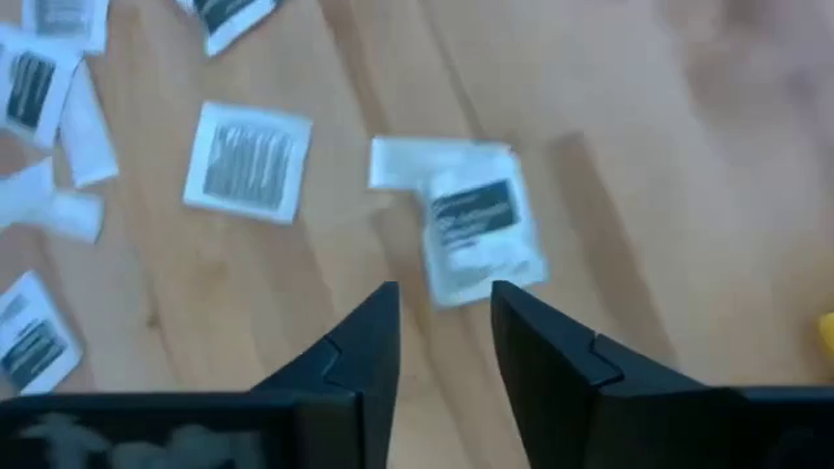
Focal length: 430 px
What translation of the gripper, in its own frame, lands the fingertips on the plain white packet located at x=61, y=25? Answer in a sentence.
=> The three-part move needed to put the fingertips on the plain white packet located at x=61, y=25 is 19.3 centimetres to the left, 7.9 centimetres up and 14.3 centimetres forward.
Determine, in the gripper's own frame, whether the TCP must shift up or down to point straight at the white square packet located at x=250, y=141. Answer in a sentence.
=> In the gripper's frame, pointing straight at the white square packet located at x=250, y=141 requires the gripper to move up.
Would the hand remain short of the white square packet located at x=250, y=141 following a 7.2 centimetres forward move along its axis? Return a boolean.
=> true
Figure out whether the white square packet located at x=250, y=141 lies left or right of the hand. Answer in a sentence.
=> For alignment with the white square packet located at x=250, y=141, the direction of travel is left.
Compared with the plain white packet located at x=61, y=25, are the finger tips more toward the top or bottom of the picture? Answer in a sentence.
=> The finger tips are closer to the bottom edge than the plain white packet located at x=61, y=25.
